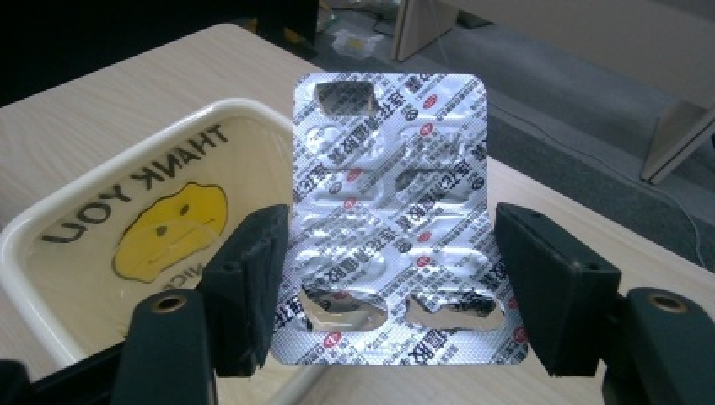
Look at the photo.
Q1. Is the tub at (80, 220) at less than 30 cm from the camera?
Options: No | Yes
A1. Yes

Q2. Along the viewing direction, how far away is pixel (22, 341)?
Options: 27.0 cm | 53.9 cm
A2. 27.0 cm

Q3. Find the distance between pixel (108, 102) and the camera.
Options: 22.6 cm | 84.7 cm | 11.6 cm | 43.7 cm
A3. 43.7 cm

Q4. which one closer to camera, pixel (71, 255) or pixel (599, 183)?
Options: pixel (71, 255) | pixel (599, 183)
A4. pixel (71, 255)

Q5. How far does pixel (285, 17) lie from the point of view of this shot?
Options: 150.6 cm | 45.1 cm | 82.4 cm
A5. 150.6 cm

